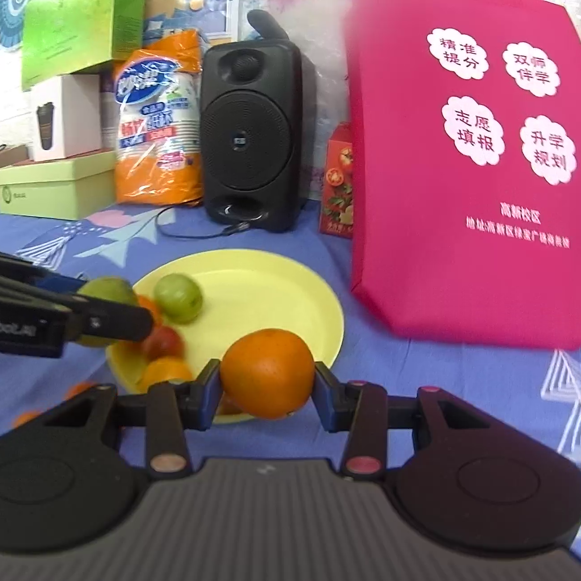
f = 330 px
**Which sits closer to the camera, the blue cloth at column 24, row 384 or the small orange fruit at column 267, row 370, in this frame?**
The small orange fruit

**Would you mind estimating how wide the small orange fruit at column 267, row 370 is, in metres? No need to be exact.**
About 0.04 m

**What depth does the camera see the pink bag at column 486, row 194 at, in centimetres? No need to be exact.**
About 23 cm

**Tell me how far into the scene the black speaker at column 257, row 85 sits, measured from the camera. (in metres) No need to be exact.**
About 0.32 m

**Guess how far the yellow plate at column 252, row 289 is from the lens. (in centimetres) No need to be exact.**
About 31 cm

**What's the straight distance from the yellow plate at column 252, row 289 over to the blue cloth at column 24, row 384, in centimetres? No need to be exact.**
About 22 cm

